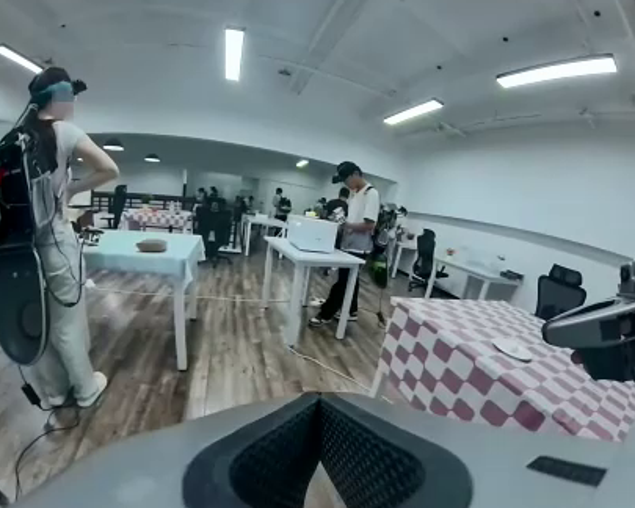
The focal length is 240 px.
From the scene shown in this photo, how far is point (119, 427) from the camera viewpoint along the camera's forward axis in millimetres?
758

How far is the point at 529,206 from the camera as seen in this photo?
2678 millimetres

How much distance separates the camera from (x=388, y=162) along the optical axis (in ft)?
16.598

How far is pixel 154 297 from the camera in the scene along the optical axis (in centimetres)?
212.7

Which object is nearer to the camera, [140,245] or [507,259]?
[140,245]

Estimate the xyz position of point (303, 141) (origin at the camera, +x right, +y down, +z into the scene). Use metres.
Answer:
(-0.260, -2.121, 4.318)

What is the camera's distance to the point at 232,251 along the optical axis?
441.6 centimetres

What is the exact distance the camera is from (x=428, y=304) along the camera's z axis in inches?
40.54

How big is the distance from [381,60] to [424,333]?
3706 mm

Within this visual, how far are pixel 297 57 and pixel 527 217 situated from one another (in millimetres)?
4049

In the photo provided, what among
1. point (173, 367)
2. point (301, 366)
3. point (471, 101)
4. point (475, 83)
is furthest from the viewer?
point (471, 101)

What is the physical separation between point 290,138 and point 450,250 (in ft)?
10.979

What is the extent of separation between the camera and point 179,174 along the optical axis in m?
4.759

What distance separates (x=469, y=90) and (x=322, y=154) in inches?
107.81

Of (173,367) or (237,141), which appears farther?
(237,141)

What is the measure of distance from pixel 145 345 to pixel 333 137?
14.923ft

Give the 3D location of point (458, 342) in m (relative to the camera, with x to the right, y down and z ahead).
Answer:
(0.473, 0.287, 0.693)

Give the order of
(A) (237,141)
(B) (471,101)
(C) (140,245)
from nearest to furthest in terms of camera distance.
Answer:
(C) (140,245)
(B) (471,101)
(A) (237,141)

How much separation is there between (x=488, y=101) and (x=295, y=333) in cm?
405.9

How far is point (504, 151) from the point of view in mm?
3039

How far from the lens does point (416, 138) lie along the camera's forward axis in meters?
4.880

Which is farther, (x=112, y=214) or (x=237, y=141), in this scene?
(x=237, y=141)

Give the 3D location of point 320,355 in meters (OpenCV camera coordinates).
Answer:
(0.026, 0.784, 1.740)
